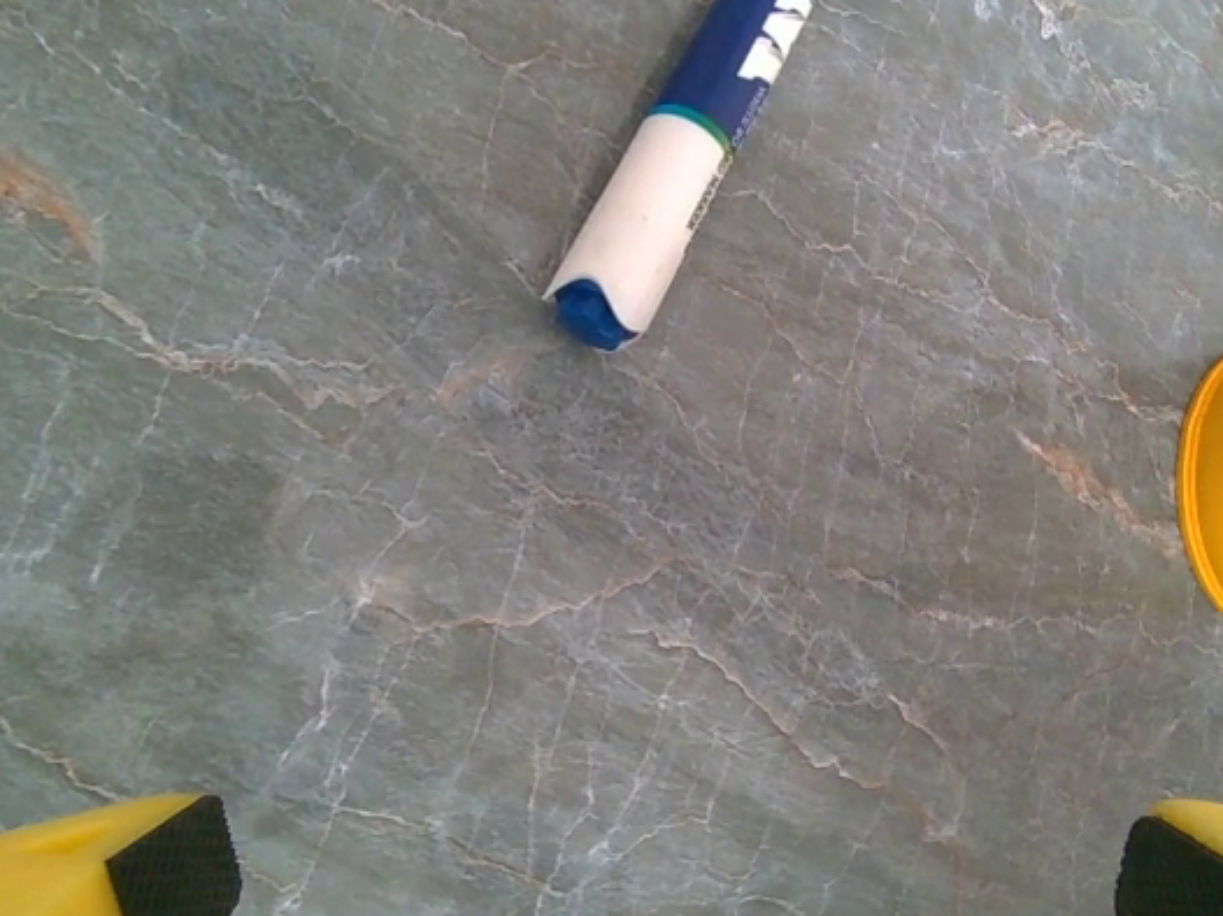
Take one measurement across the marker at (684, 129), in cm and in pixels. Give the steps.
Physical size ≈ 1.7 cm
Edge pixels: (652, 113), (733, 155)
Apparent size = √((733 − 652)² + (155 − 113)²) = 91 px
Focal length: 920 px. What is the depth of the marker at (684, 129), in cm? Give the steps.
Distance = focal length × physical size / apparent size = 920 × 1.7 / 91 = 17.2 cm
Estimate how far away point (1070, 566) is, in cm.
24.9
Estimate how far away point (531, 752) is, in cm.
17.5
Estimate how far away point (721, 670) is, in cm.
19.6
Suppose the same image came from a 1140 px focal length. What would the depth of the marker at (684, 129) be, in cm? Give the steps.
Distance = focal length × physical size / apparent size = 1140 × 1.7 / 91 = 21.3 cm
